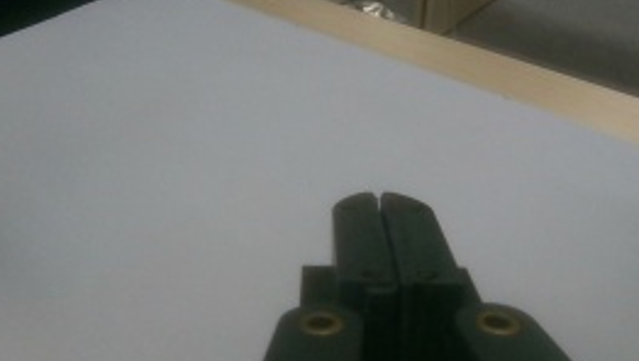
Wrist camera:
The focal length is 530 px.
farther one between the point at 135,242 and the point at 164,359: point at 135,242
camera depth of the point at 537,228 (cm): 28.4
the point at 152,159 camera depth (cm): 34.0
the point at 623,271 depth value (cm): 26.0
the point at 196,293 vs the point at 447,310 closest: point at 447,310
